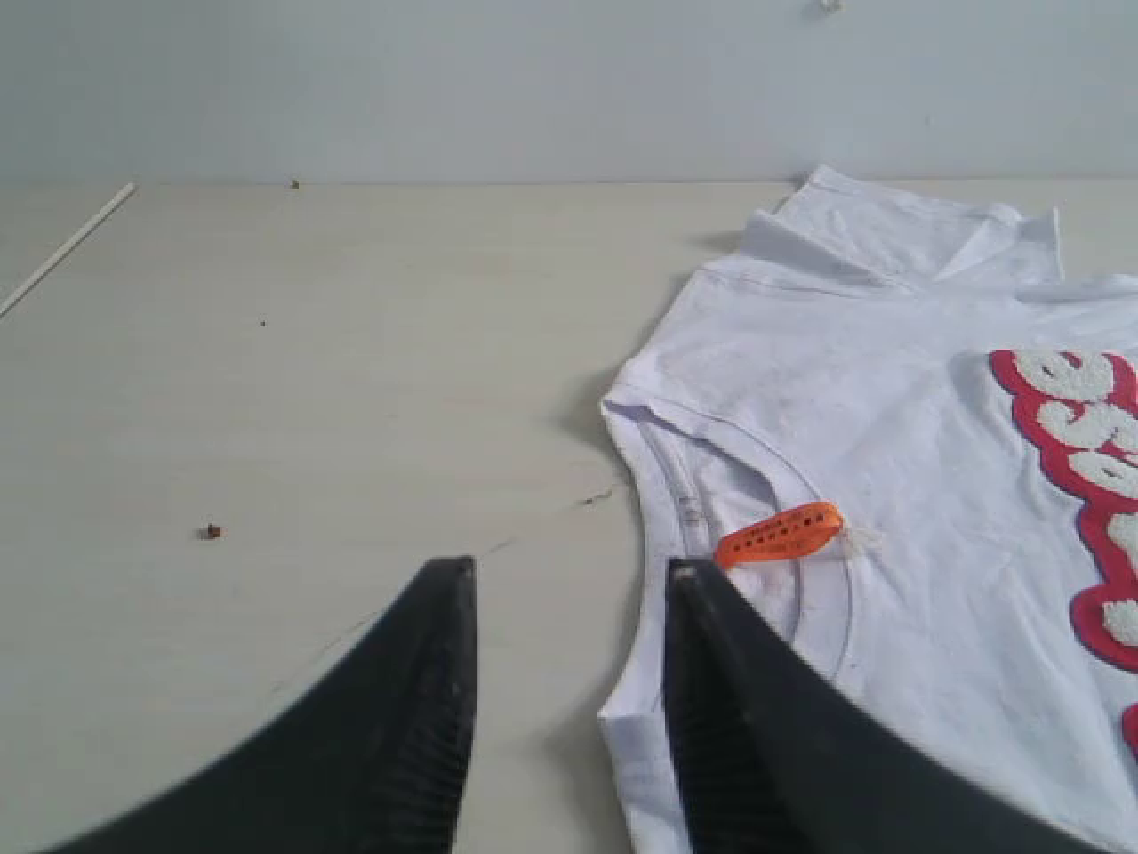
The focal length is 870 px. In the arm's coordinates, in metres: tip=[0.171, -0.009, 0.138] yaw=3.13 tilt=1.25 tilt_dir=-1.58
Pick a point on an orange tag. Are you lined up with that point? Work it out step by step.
Orange tag: pixel (804, 529)
Where the gripper would land if lowered straight down: below the image
Error right in the image ≈ 0.086 m
Error up in the image ≈ 0.152 m
Image right, in the arm's axes = (cos(yaw), sin(yaw)) = (cos(3.13), sin(3.13)) = (-1.000, 0.012)
Image up, in the arm's axes = (-sin(yaw), cos(yaw)) = (-0.012, -1.000)
Move = error right * image right + error up * image up = 0.086 * (-1.000, 0.012) + 0.152 * (-0.012, -1.000) = (-0.088, -0.151) m
Goal = tip + move = (0.171, -0.009) + (-0.088, -0.151) = (0.083, -0.160) m
Distance to move = sqrt((-0.088)^2 + (-0.151)^2) = 0.175 m
Lined up (within 0.02 m)? 0.175 >= 0.02, so no
